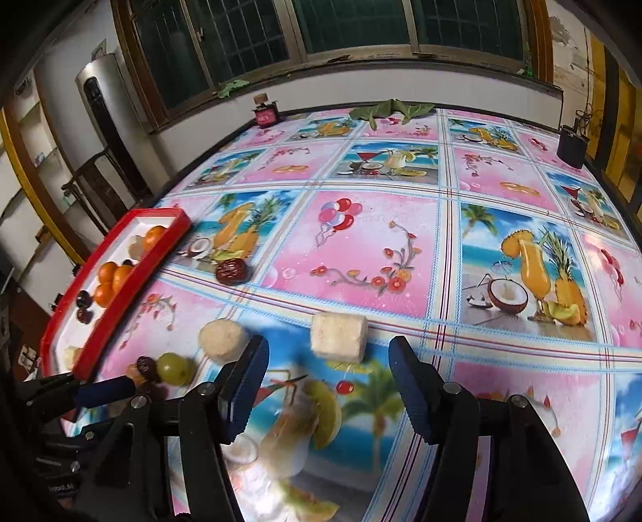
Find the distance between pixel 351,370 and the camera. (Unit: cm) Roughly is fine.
It's roughly 13 cm from the lens.
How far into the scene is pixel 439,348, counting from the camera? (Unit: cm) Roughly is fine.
Around 13 cm.
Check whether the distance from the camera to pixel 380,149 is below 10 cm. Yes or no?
No.
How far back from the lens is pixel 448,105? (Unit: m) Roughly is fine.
About 0.41 m.
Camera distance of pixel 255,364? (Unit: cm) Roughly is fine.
The depth is 9 cm.
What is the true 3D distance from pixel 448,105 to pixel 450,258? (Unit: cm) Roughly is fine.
Somewhere around 48 cm.
